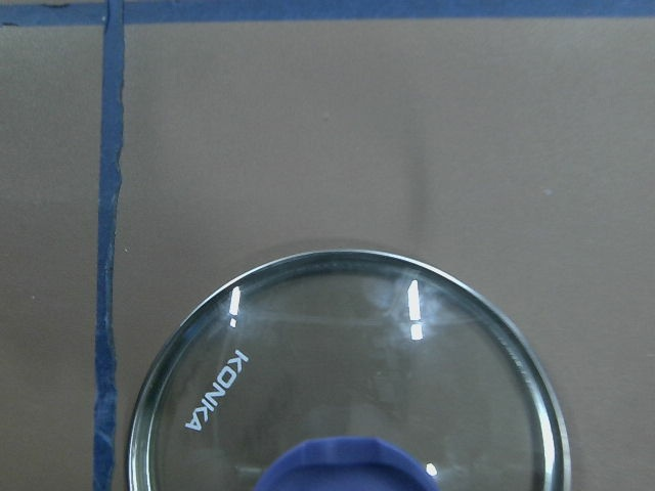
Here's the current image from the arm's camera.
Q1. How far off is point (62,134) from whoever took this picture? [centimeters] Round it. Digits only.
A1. 21

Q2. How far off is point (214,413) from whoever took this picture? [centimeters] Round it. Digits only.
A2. 20

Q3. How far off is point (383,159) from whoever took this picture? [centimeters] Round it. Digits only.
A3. 20

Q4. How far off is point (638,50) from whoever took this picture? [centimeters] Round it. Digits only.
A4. 20

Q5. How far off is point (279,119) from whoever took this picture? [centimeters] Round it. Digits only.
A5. 20

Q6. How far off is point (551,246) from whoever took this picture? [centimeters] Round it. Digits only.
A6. 20

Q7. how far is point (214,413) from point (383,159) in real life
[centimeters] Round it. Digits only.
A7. 13

